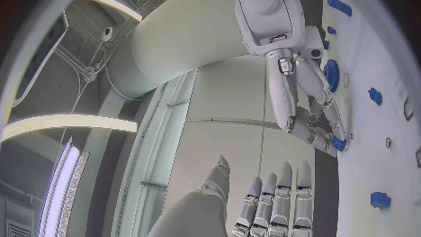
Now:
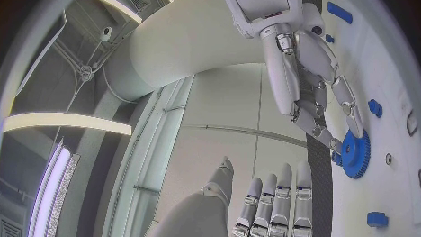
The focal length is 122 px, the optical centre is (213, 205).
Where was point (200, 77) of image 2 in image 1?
[203, 70]
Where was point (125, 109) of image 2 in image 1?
[130, 106]
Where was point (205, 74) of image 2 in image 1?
[208, 67]
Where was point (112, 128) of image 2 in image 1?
[118, 126]
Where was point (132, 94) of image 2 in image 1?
[136, 91]
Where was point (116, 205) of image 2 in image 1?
[124, 201]
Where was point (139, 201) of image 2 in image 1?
[147, 197]
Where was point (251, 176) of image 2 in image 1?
[257, 170]
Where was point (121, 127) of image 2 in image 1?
[127, 124]
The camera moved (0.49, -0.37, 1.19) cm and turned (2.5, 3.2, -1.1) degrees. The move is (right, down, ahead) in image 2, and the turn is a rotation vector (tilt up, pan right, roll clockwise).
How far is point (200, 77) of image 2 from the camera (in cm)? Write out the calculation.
Match in image 1: (203, 70)
Lens distortion: too large to triangulate
Estimated depth ≈ 131.6 cm
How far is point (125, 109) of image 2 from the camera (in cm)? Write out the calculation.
Match in image 1: (130, 106)
Lens distortion: too large to triangulate
Estimated depth ≈ 147.6 cm
